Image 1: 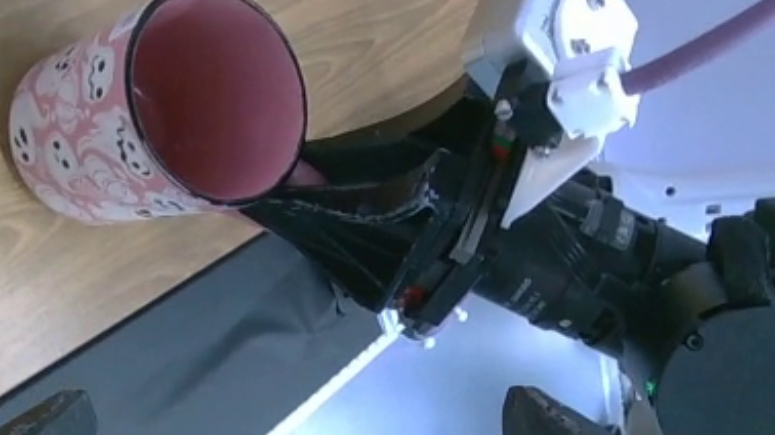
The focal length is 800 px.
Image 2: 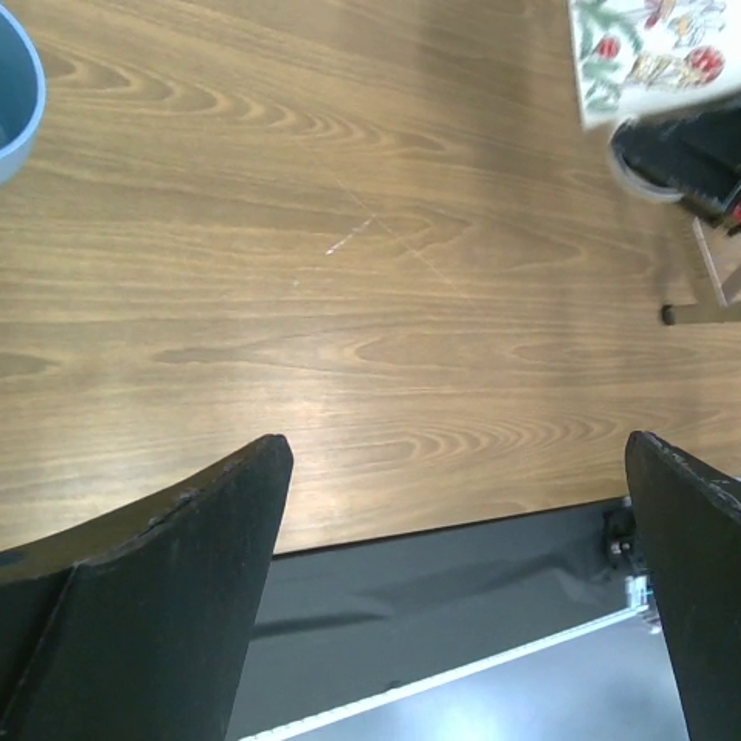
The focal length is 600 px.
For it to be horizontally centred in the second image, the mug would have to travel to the left.
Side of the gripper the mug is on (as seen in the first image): left
